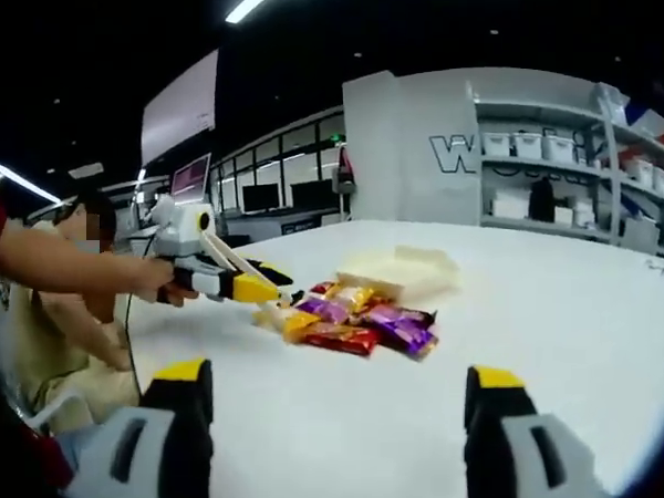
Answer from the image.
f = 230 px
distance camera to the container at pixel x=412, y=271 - 16 in.
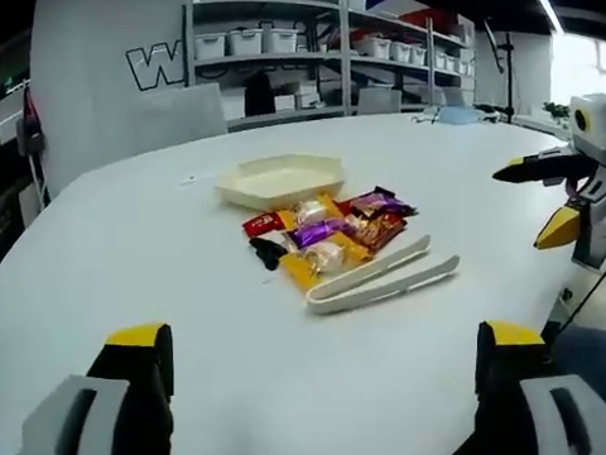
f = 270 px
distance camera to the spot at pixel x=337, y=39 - 97 in.
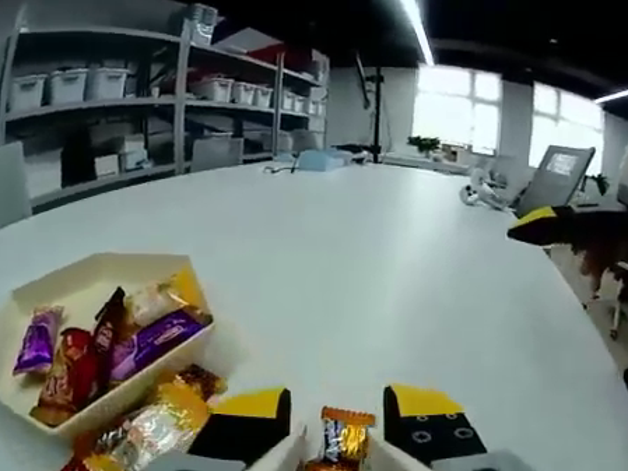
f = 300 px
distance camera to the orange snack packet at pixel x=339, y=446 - 4 in.
